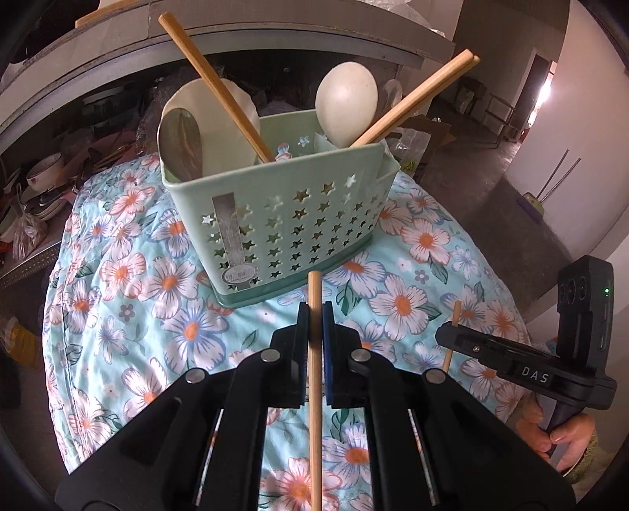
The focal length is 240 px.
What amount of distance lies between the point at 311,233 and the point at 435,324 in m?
0.161

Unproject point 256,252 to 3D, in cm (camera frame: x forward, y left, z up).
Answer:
(16.8, 4.2, -0.2)

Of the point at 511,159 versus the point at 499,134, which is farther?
the point at 499,134

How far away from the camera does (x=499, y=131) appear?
8.916 feet

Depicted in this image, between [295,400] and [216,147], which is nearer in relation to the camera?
[295,400]

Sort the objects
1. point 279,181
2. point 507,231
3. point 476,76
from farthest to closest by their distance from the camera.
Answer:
point 476,76, point 507,231, point 279,181

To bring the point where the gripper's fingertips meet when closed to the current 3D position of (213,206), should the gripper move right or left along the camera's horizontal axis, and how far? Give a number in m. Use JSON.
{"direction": "left", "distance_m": 0.054}

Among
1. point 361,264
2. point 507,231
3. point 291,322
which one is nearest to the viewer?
point 291,322

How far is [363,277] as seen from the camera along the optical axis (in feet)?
0.794

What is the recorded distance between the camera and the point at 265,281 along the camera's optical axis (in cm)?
20.4

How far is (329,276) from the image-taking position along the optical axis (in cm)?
24.1

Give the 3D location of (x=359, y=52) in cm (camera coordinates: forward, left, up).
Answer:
(35.2, -8.6, 39.0)

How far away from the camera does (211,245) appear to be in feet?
0.464

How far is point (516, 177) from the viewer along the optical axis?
166.9 centimetres

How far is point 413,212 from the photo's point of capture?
0.301 metres

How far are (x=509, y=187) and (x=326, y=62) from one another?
221.4 centimetres

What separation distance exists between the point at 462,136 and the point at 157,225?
3.067 meters

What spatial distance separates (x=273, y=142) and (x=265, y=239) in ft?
0.254

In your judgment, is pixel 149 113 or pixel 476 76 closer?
pixel 149 113

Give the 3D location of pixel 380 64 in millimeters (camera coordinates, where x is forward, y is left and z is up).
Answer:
(394, -140, 403)

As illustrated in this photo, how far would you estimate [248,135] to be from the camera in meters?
0.126

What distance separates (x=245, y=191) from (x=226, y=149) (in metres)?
0.049

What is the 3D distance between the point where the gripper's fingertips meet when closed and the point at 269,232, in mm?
61

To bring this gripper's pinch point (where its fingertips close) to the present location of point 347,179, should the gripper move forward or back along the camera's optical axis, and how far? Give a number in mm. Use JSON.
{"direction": "forward", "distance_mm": 26}

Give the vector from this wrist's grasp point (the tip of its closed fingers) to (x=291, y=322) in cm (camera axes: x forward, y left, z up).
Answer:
(7.9, 2.2, -3.1)

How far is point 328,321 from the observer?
0.324 ft

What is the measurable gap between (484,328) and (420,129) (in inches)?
34.37
